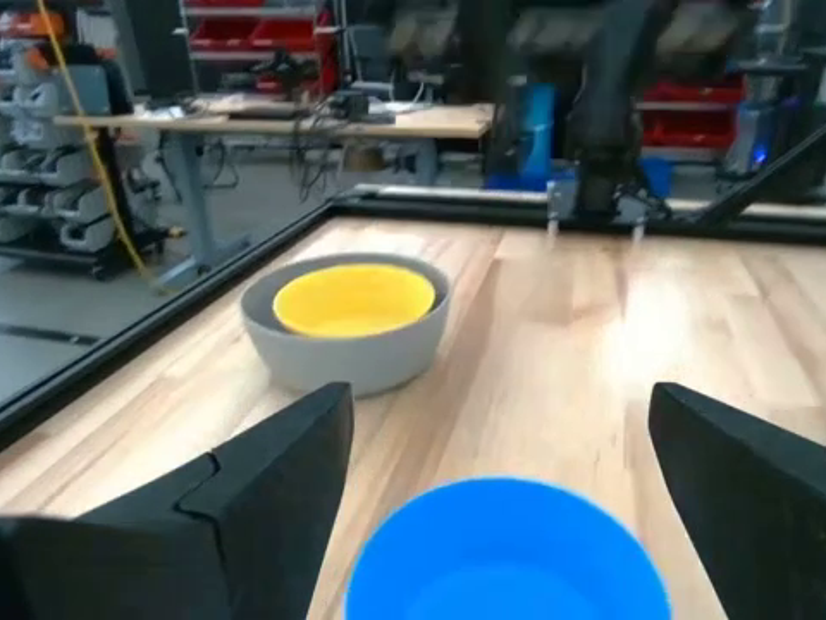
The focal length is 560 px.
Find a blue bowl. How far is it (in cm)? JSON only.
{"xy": [498, 548], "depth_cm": 26.4}
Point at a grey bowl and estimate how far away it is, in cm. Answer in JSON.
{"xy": [376, 362], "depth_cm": 37.3}
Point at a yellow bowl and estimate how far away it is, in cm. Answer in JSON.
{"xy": [360, 300], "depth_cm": 47.9}
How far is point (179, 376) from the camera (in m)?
0.427
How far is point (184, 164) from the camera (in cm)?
263.5
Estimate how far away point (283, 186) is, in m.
4.053
